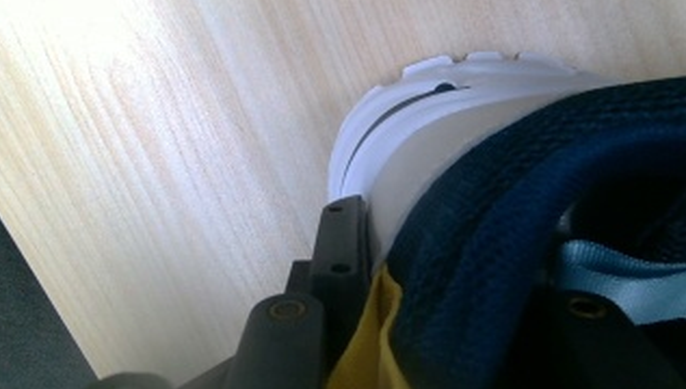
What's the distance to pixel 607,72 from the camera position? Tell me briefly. I'd estimate 12.9 cm.
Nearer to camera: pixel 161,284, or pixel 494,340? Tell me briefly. I'd say pixel 494,340.
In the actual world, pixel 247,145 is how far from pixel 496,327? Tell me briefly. Around 10.9 cm, point to point.
